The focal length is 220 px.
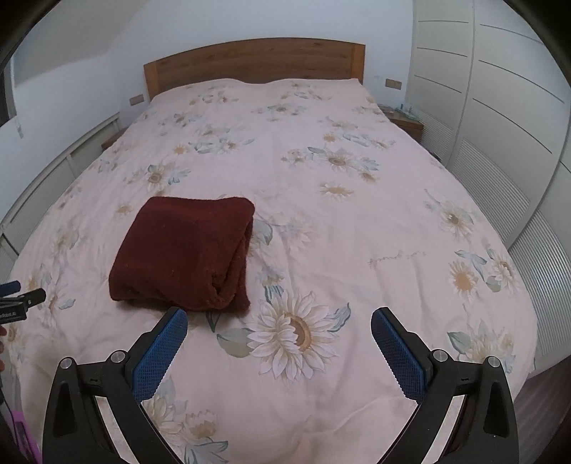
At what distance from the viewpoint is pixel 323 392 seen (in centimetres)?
24.2

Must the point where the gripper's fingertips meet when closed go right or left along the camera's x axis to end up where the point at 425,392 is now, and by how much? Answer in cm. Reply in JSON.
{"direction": "right", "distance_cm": 4.9}

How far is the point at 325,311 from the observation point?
0.321 meters

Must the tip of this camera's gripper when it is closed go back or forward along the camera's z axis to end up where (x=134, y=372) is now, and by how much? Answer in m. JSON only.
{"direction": "back", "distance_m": 0.074}

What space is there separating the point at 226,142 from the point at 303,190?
41.8 centimetres

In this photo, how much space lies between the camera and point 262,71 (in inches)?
53.45

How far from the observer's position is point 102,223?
46.3cm

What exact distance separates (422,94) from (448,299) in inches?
74.92

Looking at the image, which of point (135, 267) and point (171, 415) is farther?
point (135, 267)

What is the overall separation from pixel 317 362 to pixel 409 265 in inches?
9.69

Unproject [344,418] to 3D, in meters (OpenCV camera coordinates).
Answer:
(0.082, 0.227, 0.213)

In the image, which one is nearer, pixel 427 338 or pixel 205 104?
pixel 427 338

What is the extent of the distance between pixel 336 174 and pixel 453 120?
1.369m

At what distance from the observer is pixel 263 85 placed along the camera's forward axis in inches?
48.95

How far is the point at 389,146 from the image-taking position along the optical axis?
0.723m

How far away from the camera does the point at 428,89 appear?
1.177 metres

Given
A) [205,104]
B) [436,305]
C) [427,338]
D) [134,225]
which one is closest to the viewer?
[427,338]

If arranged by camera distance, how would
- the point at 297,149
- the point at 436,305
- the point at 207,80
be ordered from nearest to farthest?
the point at 436,305, the point at 297,149, the point at 207,80

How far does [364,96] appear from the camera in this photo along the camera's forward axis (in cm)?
116.8

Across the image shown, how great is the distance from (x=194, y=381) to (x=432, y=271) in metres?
0.450

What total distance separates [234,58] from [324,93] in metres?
0.831

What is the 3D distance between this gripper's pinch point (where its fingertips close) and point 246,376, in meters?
0.201

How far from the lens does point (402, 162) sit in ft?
2.081

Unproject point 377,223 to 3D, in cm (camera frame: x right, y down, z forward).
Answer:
(20.1, -4.4, 43.6)

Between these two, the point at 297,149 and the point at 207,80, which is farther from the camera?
the point at 207,80

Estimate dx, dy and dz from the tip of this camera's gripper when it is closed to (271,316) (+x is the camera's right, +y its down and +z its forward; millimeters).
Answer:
(-17, 72, 190)

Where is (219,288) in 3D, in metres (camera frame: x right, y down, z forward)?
(-0.079, 0.057, 0.271)
